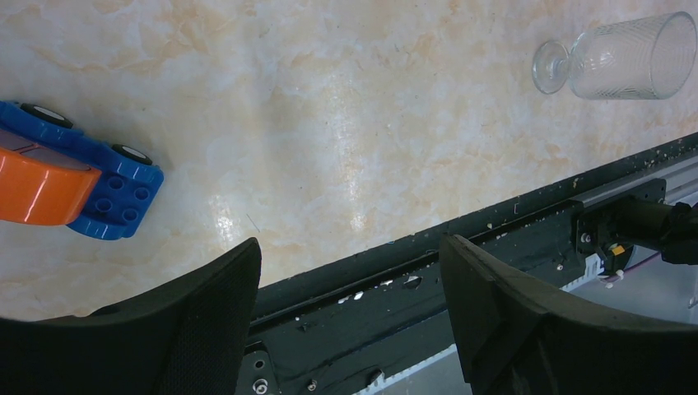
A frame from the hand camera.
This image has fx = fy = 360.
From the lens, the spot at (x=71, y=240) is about 24 cm away.
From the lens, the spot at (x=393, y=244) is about 36 cm away.
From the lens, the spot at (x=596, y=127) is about 45 cm away.
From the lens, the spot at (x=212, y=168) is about 27 cm away.
